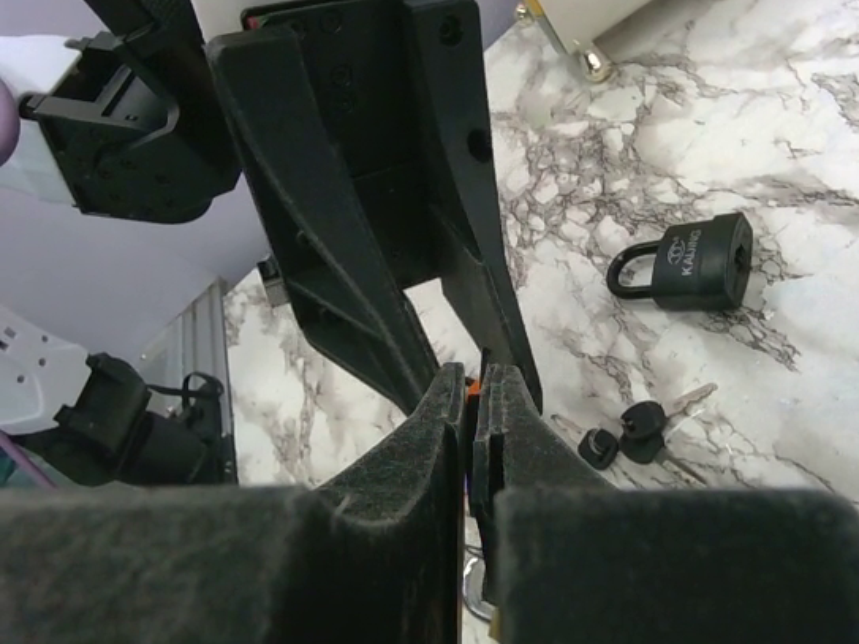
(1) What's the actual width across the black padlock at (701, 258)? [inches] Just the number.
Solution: 2.1
